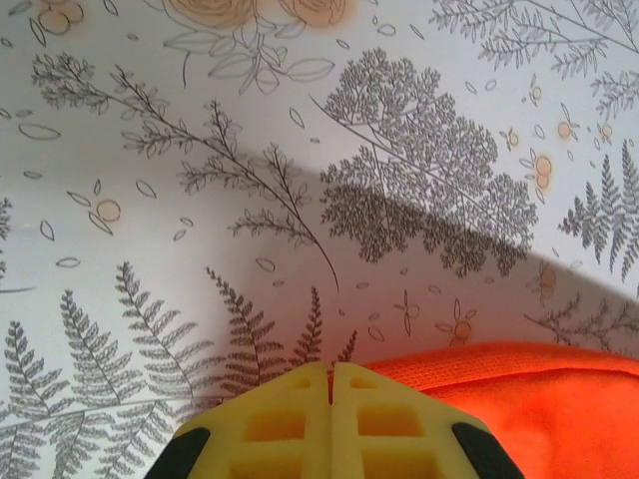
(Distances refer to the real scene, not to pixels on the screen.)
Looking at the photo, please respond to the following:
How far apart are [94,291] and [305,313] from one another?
78 mm

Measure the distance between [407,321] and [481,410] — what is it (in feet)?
0.181

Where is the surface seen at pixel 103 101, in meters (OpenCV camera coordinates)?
(-0.075, -0.047, 0.131)

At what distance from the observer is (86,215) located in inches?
5.18

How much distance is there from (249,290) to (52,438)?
83mm

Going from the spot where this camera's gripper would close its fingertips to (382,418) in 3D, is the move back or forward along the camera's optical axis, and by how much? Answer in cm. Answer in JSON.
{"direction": "back", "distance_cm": 2.1}

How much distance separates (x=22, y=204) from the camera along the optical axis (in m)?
0.125

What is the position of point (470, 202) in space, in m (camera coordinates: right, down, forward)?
(0.072, -0.018, 0.188)

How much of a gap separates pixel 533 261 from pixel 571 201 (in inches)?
1.66

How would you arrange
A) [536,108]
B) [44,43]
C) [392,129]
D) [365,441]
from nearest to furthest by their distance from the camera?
[365,441] < [44,43] < [392,129] < [536,108]

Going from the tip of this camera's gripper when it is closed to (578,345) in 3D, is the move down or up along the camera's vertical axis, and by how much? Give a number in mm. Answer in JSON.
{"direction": "down", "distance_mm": 27}

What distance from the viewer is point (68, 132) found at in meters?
0.128

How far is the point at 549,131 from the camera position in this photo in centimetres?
20.3

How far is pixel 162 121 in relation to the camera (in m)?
0.138

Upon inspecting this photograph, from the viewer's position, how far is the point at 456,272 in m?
0.188

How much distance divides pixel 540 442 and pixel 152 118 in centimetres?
24.4

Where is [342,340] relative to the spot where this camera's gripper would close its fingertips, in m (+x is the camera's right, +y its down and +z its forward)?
(0.007, 0.009, 0.075)

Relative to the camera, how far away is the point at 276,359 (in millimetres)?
159

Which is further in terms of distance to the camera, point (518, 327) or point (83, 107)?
point (518, 327)

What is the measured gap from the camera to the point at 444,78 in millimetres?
178

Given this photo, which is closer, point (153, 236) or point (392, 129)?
point (153, 236)

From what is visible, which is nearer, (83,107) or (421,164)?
(83,107)

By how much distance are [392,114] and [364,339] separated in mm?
100

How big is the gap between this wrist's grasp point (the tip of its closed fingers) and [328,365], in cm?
7.7

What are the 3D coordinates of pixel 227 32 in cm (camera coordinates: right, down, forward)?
(-3.6, -7.7, 14.4)

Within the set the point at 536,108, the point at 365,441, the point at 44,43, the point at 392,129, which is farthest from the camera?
the point at 536,108

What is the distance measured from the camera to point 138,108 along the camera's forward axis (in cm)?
13.5
